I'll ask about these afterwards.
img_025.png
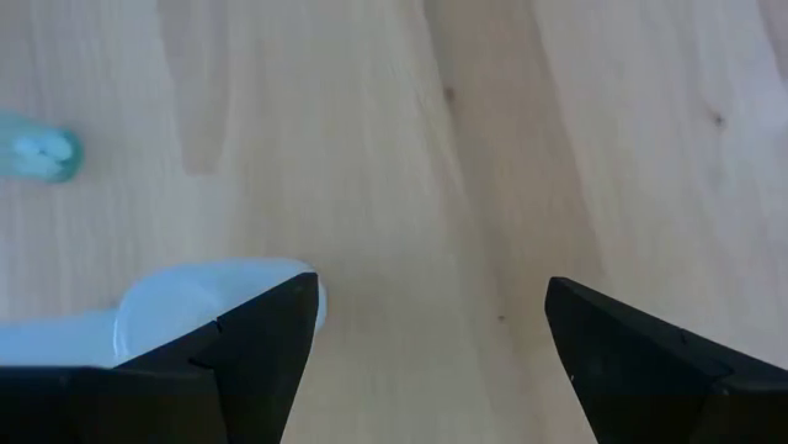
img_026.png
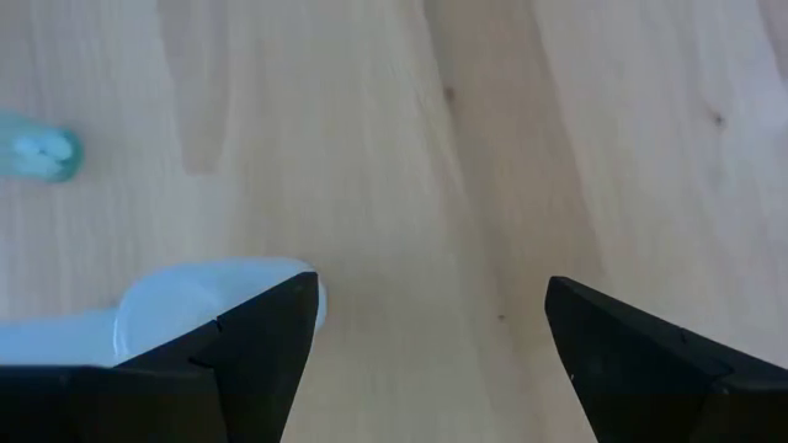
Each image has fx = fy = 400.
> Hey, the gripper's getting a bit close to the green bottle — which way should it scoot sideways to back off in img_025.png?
right
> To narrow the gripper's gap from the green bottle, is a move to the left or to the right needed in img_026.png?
left
